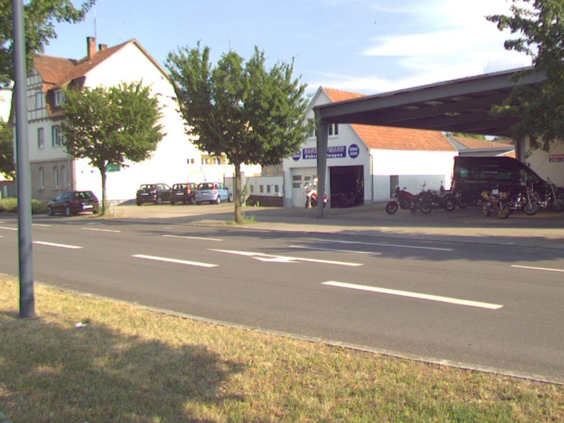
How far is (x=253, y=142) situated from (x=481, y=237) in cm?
1077

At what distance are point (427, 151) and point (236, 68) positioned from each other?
73.1 feet

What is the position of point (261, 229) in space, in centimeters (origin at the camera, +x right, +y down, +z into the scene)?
(-72, 67, 2181)

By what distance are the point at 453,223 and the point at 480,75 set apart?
210 inches

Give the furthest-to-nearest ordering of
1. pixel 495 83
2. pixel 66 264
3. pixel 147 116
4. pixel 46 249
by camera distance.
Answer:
pixel 147 116 → pixel 495 83 → pixel 46 249 → pixel 66 264

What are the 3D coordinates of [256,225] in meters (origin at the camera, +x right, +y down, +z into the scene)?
(-0.98, 0.54, 23.77)

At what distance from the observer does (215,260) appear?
12517 millimetres

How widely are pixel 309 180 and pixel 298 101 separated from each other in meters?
19.7

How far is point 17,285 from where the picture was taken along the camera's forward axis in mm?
8901

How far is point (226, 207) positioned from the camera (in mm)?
39124

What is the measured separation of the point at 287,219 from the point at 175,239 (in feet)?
29.2

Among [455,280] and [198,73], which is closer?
[455,280]

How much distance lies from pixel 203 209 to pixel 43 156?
15776 millimetres

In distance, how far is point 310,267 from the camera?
1114 centimetres

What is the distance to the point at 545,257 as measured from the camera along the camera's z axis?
11773mm

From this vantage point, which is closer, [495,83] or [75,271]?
[75,271]

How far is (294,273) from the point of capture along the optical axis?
1012 centimetres

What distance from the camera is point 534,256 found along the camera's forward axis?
39.3 feet

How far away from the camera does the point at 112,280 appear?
9.94 metres

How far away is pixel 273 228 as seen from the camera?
72.9 feet

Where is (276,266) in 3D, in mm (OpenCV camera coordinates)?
(-74, 1019, 11271)

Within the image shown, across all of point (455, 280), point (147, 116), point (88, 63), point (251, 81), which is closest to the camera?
point (455, 280)

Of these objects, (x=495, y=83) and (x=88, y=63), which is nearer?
(x=495, y=83)
